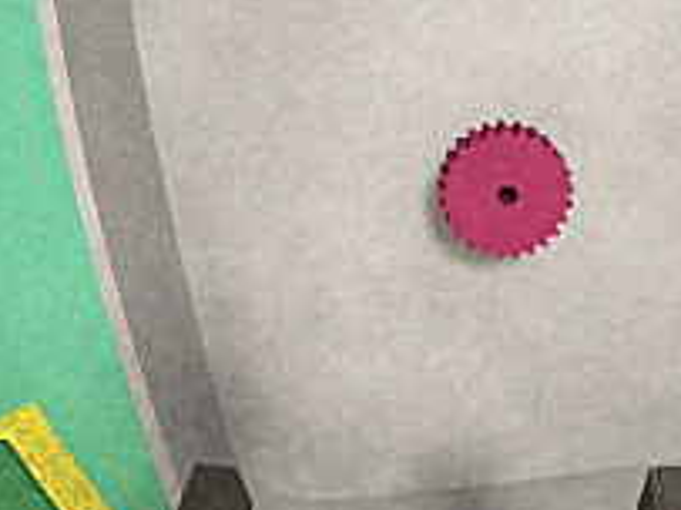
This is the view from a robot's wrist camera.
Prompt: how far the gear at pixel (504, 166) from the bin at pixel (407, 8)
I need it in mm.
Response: 58 millimeters.

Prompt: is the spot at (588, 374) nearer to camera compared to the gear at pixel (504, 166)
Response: No.

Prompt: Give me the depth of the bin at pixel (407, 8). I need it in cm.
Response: 22.6 centimeters.

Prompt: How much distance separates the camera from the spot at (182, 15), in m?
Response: 0.233 meters.

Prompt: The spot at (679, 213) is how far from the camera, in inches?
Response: 9.3 inches.

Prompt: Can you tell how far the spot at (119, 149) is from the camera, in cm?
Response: 21.8 centimeters.

